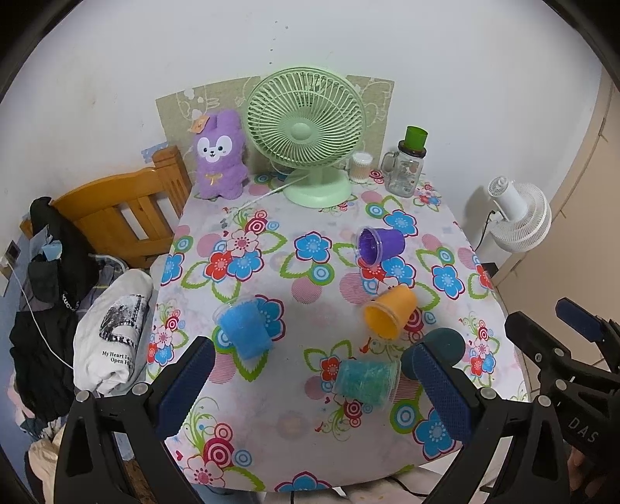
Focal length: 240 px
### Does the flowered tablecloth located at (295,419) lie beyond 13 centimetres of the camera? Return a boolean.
True

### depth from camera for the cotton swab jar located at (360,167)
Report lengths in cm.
Roughly 57.2 centimetres.

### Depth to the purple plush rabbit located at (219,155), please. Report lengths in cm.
Roughly 48.1 centimetres.

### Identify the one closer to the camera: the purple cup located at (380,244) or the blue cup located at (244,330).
The blue cup.

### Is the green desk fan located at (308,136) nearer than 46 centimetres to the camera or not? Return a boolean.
True

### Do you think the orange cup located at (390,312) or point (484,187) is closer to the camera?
The orange cup located at (390,312).

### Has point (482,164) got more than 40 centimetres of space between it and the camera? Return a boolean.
True

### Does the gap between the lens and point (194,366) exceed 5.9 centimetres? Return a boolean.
True

